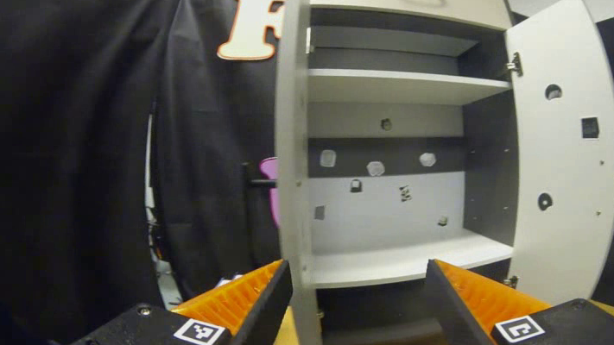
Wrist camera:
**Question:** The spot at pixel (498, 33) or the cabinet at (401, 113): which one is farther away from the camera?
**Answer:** the cabinet at (401, 113)

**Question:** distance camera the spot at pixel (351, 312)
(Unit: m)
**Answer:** 0.677m

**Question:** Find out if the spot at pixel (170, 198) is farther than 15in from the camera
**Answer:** yep

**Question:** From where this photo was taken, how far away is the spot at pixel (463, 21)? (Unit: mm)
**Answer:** 472mm

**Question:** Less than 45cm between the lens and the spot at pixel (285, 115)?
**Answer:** yep

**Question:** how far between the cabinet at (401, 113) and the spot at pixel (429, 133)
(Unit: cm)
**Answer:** 11.5cm

